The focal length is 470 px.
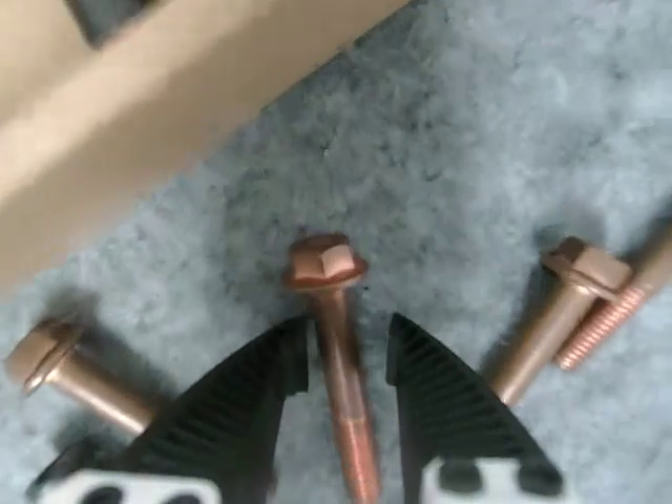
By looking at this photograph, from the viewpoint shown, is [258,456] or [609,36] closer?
[258,456]

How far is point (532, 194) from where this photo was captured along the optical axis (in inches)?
4.77

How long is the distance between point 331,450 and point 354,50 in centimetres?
10.6

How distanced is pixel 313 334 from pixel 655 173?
9.7cm

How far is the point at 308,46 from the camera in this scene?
0.083m

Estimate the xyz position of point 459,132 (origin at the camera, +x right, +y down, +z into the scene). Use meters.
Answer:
(0.031, -0.030, 0.118)

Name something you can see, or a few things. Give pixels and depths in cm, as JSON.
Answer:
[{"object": "copper bolt", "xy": [329, 272], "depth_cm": 10.7}]

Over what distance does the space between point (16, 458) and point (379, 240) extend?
117 mm

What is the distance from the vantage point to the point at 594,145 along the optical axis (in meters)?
0.119

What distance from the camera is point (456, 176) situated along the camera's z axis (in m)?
0.120

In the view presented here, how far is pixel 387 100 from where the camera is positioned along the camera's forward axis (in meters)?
0.116

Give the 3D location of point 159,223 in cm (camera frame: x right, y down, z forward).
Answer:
(-4.4, -0.7, 11.9)

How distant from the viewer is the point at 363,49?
113 millimetres

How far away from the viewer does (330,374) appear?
0.118 metres

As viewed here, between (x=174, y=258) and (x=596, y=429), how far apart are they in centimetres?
12.6

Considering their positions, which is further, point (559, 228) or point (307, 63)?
point (559, 228)

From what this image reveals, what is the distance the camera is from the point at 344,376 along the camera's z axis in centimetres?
11.7

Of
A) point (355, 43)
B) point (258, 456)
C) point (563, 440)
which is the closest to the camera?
point (258, 456)
